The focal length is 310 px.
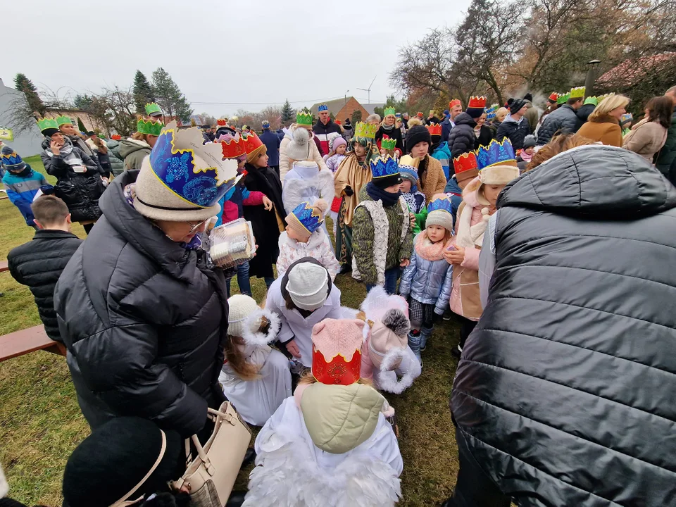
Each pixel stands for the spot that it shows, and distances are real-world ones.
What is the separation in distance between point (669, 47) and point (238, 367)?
17.8 m

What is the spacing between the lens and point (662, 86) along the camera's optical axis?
11281 mm

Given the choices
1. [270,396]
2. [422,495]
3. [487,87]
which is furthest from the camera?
[487,87]

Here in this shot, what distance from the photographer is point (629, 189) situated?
1014 mm

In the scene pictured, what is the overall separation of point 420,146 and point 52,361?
16.4ft

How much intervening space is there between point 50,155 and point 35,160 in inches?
1207

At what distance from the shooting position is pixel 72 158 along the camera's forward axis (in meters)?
4.94

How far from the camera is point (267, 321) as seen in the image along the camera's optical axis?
2125 mm

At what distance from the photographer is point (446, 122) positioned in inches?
313

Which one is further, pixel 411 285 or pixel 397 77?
pixel 397 77

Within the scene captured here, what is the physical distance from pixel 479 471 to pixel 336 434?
0.63m

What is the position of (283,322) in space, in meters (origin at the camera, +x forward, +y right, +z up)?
(2.42, -0.42, -0.54)

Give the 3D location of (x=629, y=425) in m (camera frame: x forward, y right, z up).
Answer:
(0.85, 0.79, -0.46)

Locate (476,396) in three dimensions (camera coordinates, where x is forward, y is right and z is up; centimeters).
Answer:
(111, 49, -51)

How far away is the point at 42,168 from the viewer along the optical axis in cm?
2166

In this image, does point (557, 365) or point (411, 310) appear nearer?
point (557, 365)

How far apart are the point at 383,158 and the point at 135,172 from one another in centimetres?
211

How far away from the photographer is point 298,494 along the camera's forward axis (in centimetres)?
150

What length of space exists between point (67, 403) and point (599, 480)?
3818 millimetres

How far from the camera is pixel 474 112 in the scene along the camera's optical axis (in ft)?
20.1

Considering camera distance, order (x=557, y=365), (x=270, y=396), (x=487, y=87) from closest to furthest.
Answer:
(x=557, y=365), (x=270, y=396), (x=487, y=87)

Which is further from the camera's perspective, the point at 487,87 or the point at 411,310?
the point at 487,87

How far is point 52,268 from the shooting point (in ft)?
7.50
